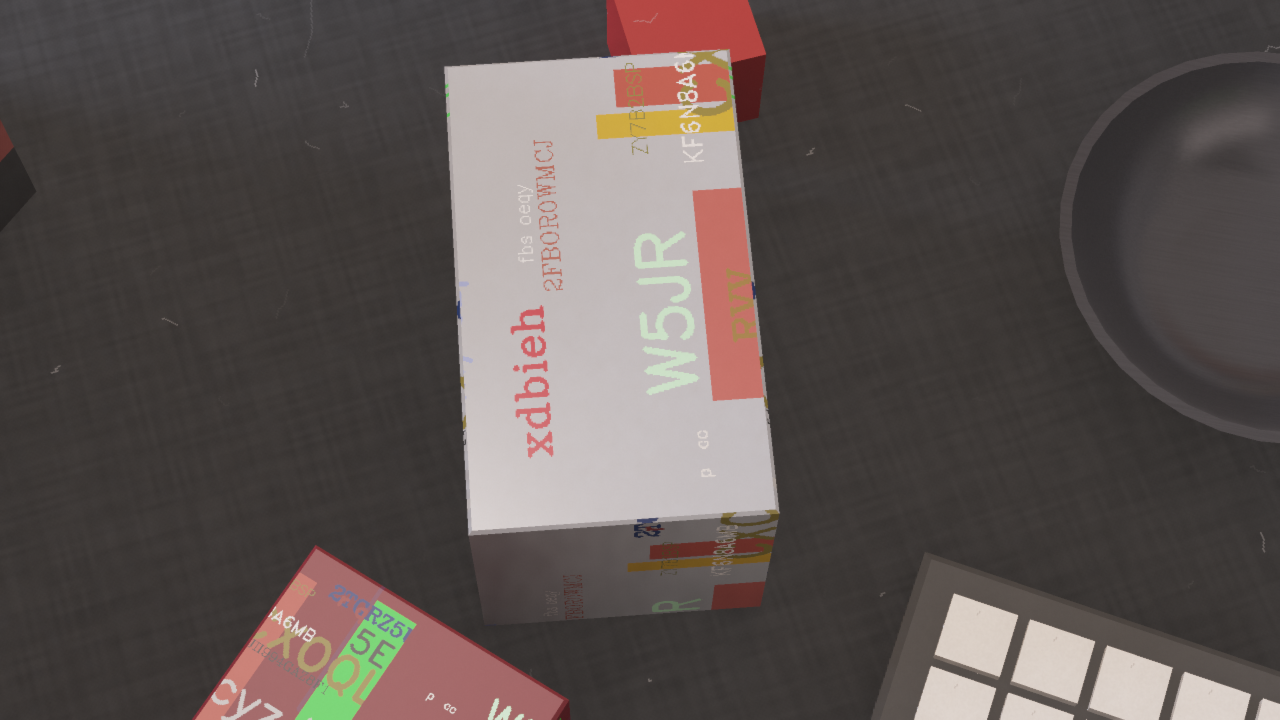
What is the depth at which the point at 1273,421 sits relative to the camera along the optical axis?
0.569m

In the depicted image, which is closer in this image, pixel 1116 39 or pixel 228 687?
pixel 228 687

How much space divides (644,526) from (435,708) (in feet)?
0.224

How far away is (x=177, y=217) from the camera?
604 mm

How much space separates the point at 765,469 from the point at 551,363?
0.054m

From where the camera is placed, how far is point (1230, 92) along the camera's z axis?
600 millimetres

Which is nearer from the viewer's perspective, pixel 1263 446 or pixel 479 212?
pixel 479 212

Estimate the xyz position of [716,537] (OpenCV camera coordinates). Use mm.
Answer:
(17, 40, 512)

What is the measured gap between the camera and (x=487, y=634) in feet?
1.841

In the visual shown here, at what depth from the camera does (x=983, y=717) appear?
537mm

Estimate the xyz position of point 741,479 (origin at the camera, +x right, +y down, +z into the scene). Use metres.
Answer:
(0.022, 0.026, 0.502)

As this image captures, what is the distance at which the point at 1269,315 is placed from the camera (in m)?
0.593

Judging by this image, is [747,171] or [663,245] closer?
[663,245]

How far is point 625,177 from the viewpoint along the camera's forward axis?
53.1cm

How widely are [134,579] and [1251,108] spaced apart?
313 mm

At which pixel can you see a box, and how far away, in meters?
[608, 338], 0.515 meters

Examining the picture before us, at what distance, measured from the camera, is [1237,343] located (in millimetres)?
589

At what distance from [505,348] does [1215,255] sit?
0.661 ft
